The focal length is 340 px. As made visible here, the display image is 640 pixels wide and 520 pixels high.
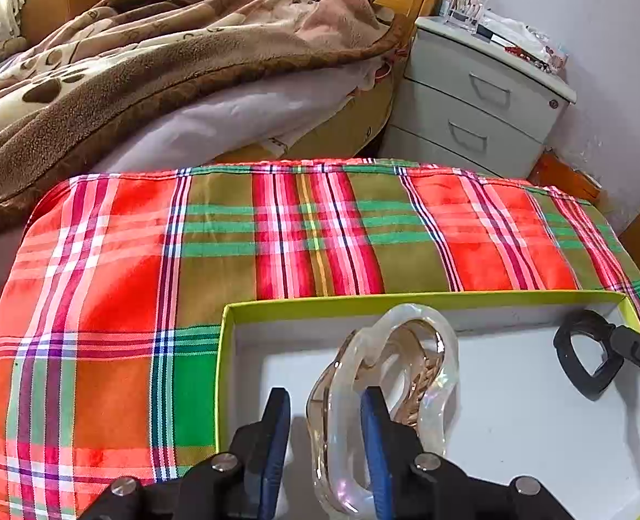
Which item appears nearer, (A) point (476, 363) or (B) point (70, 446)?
(B) point (70, 446)

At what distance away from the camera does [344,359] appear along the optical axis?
109 mm

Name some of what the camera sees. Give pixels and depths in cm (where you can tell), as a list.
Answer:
- plaid cloth (307,230): 19.9 cm
- brown blanket (82,76)
- grey drawer cabinet (476,104): 67.9 cm

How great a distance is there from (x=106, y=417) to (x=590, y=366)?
286mm

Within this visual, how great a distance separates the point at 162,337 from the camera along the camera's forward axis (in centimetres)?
14.3

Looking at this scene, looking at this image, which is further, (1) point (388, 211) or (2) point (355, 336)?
(1) point (388, 211)

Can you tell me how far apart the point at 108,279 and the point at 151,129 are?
0.232m

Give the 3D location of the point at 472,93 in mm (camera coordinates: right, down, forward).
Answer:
(347, -403, 666)

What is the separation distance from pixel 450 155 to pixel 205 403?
32.98 inches

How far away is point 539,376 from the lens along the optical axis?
15.7 cm

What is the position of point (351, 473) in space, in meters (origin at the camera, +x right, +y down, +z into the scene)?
(0.010, 0.065, 0.089)

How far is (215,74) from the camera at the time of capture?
359mm

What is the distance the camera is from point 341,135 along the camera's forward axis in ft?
2.151

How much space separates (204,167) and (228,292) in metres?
0.105

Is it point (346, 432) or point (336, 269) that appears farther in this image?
point (336, 269)

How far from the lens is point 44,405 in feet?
0.352

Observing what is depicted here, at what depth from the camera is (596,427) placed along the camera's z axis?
13.9 cm

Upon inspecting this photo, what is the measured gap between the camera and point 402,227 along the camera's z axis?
21.0cm
